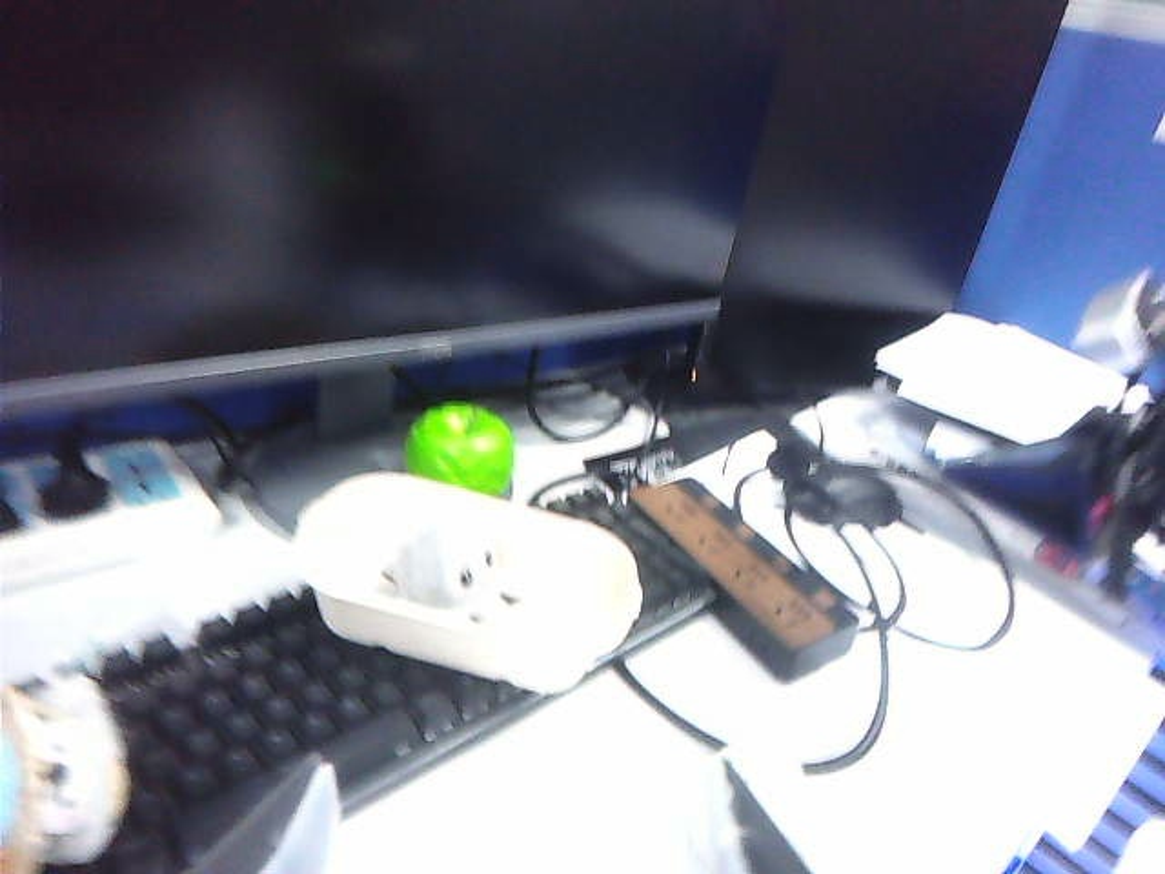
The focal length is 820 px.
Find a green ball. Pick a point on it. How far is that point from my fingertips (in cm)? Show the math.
Where the fingertips would meet: at (517, 770), depth ≈ 9.5 cm
Green ball: at (459, 445), depth ≈ 58.8 cm
Ahead = object depth − fingertip depth = 58.8 − 9.5 = 49.3 cm
Right of the fingertips ≈ -8.9 cm
Down from the fingertips ≈ -3.4 cm
Distance = √(ahead² + right² + down²) = √(49.3² + (-8.9)² + (-3.4)²) = 50.2 cm
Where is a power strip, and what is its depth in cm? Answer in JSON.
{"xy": [159, 508], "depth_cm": 54.1}
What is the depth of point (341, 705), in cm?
42.4
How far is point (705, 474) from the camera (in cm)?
76.9
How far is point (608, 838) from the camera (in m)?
0.424
